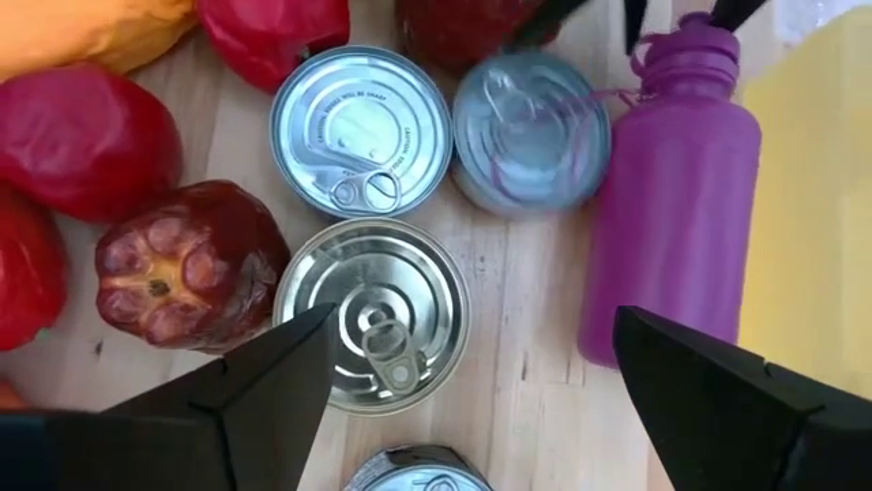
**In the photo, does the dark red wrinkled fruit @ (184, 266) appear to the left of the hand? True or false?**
true

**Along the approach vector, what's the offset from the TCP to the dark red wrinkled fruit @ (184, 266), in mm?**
39 mm

